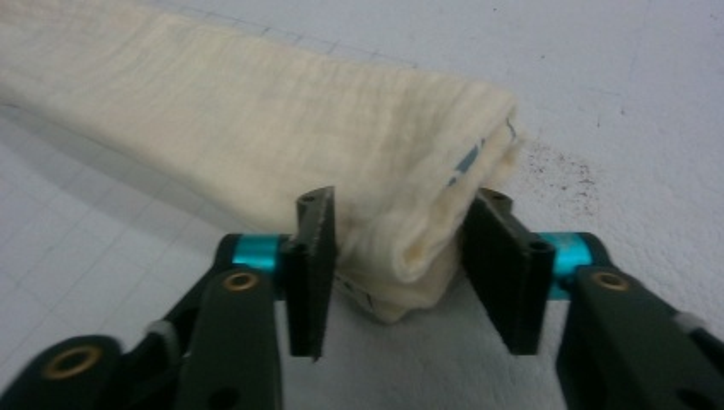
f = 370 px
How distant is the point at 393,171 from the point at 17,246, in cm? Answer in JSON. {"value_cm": 13.7}
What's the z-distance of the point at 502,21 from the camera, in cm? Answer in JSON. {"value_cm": 16.0}
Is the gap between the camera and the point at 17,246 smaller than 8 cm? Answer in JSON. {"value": false}
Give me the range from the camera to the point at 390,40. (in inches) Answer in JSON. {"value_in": 6.4}
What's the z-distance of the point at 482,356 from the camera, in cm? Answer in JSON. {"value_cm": 9.4}
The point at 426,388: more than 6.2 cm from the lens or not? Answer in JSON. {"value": true}
